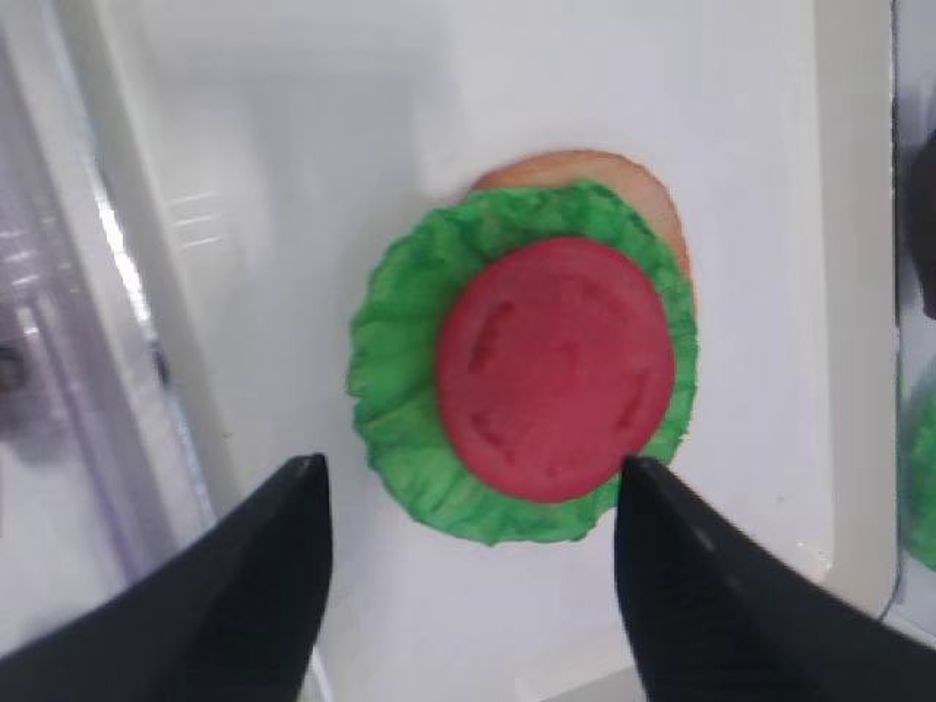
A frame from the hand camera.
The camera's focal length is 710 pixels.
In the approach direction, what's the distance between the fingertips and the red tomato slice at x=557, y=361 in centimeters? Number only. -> 8.3
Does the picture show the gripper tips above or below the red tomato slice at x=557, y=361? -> below
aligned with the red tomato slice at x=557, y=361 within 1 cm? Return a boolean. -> false
